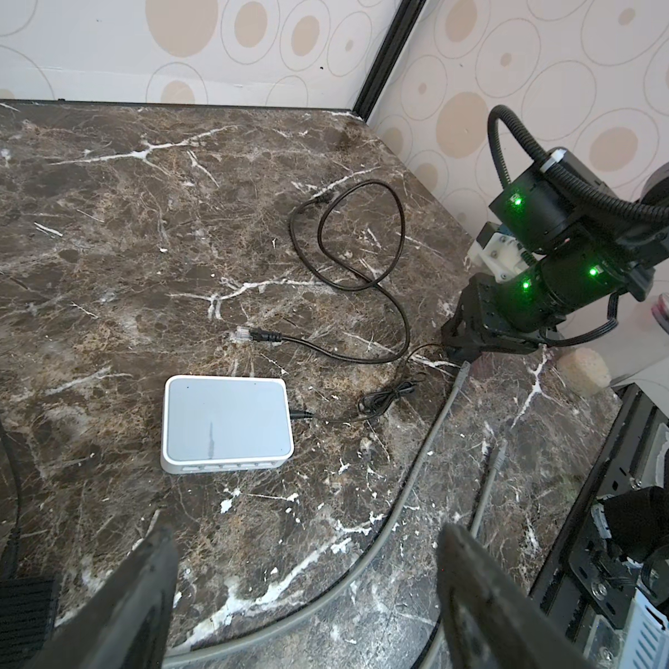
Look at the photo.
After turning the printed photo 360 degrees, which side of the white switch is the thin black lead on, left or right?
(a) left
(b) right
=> (b)
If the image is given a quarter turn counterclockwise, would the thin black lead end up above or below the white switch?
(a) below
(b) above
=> (b)
